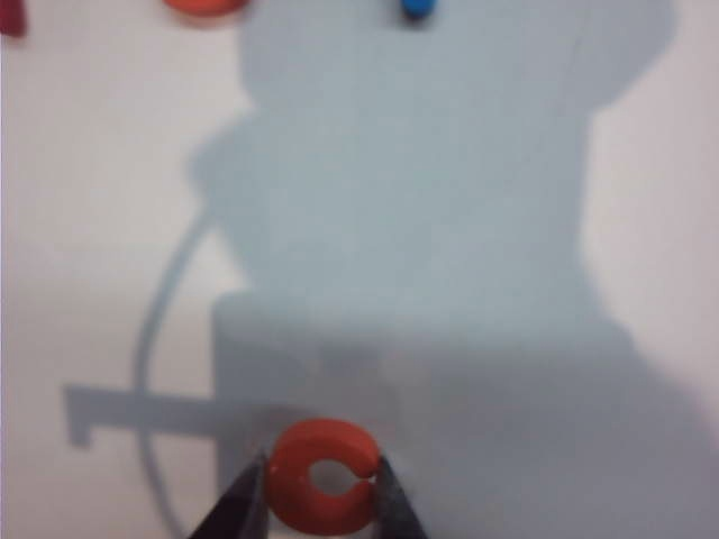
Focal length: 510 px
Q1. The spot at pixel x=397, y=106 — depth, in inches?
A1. 4.0 inches

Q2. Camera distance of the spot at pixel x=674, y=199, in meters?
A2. 0.099 meters

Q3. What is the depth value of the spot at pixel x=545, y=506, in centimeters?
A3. 11.8 centimeters

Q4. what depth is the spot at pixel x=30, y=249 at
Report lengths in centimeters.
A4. 12.3 centimeters

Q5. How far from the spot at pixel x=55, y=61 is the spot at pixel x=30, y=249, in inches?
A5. 1.7 inches

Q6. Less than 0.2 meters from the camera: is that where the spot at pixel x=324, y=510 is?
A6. yes

